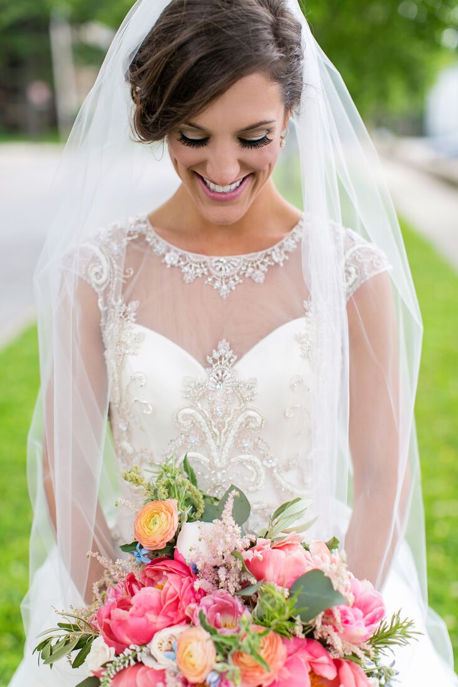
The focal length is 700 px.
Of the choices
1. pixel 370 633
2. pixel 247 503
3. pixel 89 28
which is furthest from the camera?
pixel 89 28

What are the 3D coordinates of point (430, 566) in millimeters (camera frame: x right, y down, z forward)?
(1192, 1323, 4180)

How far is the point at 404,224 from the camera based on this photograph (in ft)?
52.3

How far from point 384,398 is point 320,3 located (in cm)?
545

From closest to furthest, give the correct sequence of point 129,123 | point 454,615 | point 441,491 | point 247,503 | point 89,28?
point 247,503
point 129,123
point 454,615
point 441,491
point 89,28

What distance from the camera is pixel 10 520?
4.68m

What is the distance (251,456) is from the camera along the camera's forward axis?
2.21 metres

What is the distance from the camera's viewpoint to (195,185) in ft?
6.43

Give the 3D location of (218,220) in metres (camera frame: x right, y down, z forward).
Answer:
(-0.03, -0.35, 2.00)

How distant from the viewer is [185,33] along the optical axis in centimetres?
173

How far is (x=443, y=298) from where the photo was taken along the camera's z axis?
9891mm

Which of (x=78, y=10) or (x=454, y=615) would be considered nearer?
(x=454, y=615)

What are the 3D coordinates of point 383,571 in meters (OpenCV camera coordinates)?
(0.47, 0.69, 2.14)

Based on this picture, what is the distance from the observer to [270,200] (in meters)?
2.29

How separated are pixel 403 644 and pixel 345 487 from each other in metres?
0.64

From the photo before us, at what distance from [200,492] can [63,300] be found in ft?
2.60

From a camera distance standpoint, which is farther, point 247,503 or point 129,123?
point 129,123

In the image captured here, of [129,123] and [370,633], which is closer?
[370,633]

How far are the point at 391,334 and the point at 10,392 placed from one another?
533 cm

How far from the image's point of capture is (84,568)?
7.19 ft

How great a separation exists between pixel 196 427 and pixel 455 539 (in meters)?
2.88

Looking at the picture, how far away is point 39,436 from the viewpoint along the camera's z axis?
251 centimetres

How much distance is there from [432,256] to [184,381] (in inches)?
439
